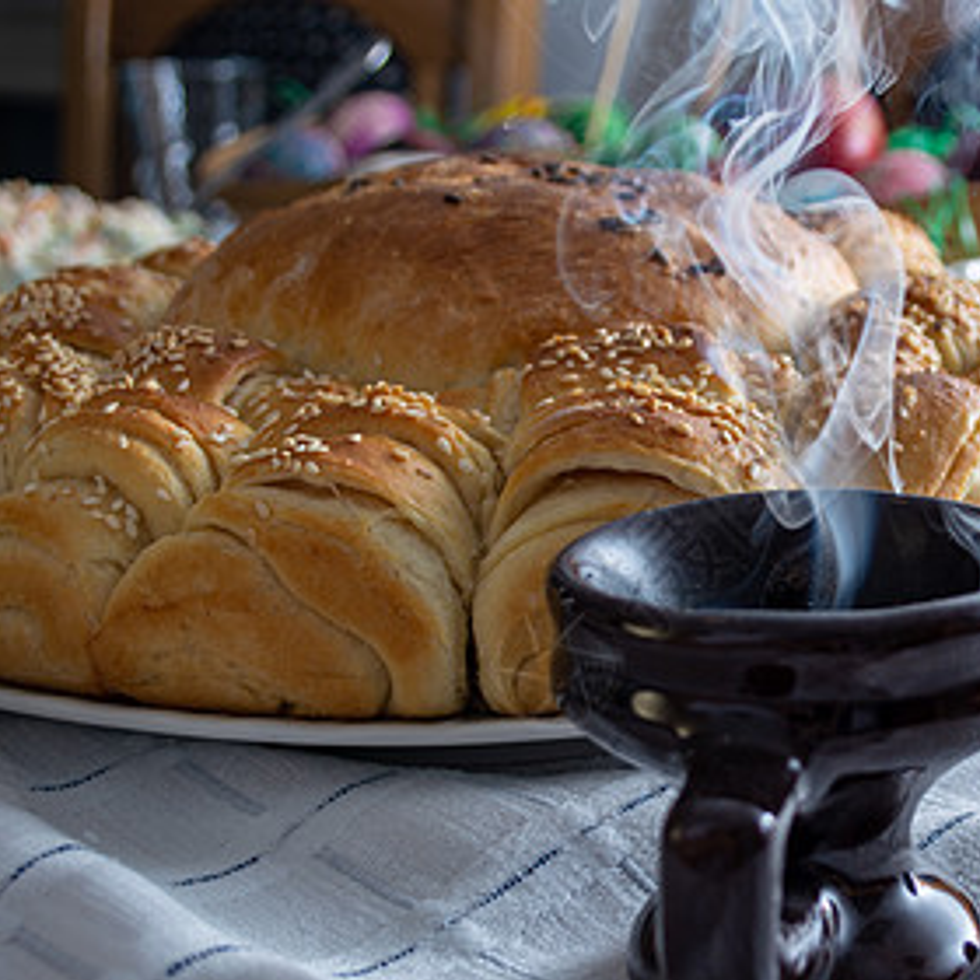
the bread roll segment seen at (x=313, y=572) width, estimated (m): 0.07
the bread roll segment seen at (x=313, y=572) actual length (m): 0.10
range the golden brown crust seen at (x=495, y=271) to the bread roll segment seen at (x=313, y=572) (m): 0.13
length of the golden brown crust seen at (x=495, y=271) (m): 0.18
